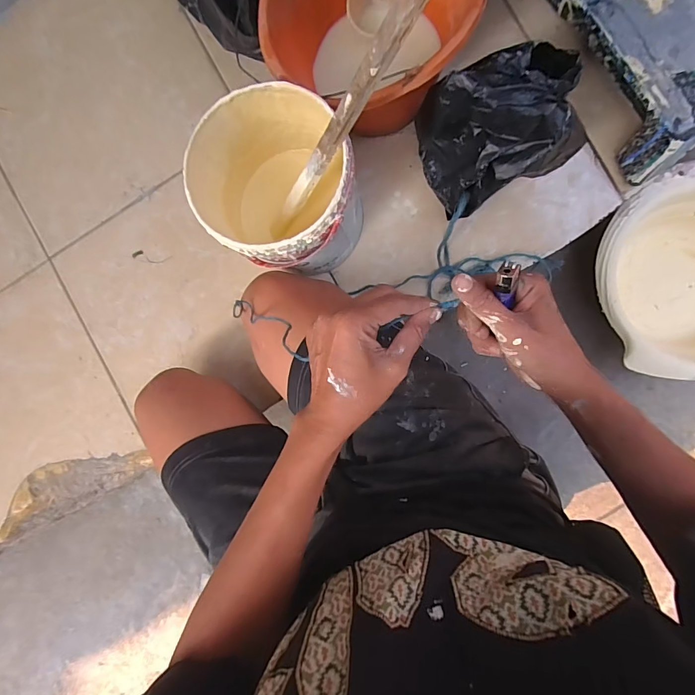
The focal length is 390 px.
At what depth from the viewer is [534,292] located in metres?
0.298

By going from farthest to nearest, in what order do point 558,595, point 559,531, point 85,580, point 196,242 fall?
point 85,580 > point 196,242 > point 559,531 > point 558,595

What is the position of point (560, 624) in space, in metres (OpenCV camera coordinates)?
(0.110, 0.143, 0.204)

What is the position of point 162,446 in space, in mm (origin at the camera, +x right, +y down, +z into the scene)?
(-242, 129, 516)

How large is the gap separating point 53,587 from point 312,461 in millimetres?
874

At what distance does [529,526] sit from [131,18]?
918 millimetres

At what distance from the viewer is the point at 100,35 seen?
2.137 ft

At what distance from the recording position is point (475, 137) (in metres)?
0.455

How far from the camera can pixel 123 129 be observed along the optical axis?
0.647 m

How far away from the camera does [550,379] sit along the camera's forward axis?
296 millimetres

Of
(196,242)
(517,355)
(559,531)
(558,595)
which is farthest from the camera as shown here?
(196,242)

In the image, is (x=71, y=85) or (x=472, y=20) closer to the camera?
(x=472, y=20)

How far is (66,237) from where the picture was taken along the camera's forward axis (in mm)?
667

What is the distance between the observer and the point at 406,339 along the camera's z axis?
29.4 cm

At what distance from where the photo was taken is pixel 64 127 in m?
0.657

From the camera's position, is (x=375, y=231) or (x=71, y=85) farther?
(x=71, y=85)

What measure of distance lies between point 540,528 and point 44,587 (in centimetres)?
97.8

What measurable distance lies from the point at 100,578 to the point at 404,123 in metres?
1.004

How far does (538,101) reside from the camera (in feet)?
1.324

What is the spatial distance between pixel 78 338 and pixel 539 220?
75.6 cm

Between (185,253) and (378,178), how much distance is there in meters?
0.326

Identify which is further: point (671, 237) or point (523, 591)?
point (671, 237)

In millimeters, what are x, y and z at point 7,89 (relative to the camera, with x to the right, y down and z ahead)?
(-584, -444, 678)
